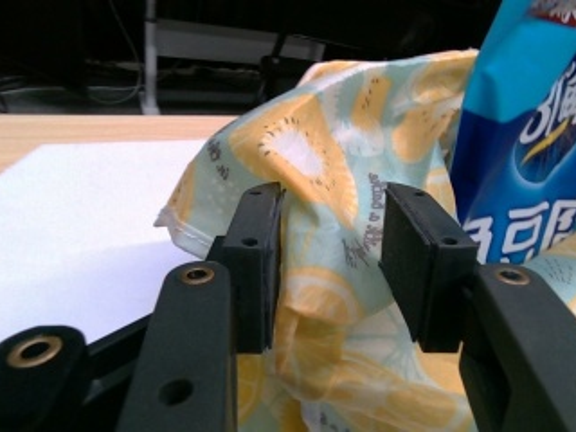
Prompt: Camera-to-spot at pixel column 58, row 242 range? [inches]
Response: 11.9

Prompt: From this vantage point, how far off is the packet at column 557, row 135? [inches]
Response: 6.4

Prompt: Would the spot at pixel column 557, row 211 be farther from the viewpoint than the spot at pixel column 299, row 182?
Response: Yes.

